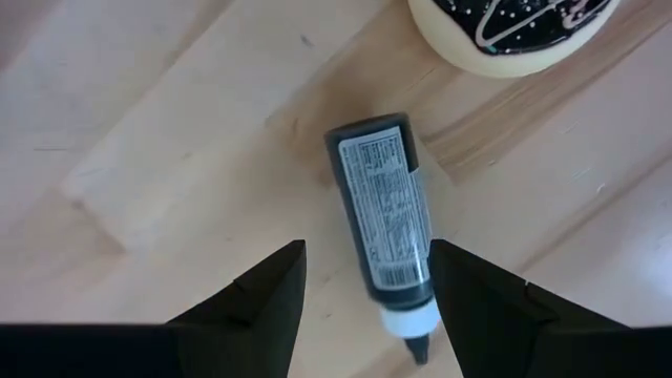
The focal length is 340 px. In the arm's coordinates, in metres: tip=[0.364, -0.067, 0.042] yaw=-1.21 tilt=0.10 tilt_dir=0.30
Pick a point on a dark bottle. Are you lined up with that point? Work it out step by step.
Dark bottle: at (383, 225)
Going straight down, the gripper lands at: (364, 225)
Offset right in the picture ≈ 0.008 m
Offset up in the picture ≈ 0.000 m
Picture right, in the arm's axes = (cos(yaw), sin(yaw)) = (cos(-1.21), sin(-1.21)) = (0.353, -0.936)
Picture up, in the arm's axes = (-sin(yaw), cos(yaw)) = (0.936, 0.353)
Move = offset right * picture right + offset up * picture up = 0.008 * (0.353, -0.936) + 0.000 * (0.936, 0.353) = (0.003, -0.007) m
Goal = tip + move = (0.364, -0.067) + (0.003, -0.007) = (0.367, -0.074) m
Length of the move = sqrt(0.003^2 + (-0.007)^2) = 0.008 m
Lined up (within 0.02 m)? 0.008 < 0.02, so yes
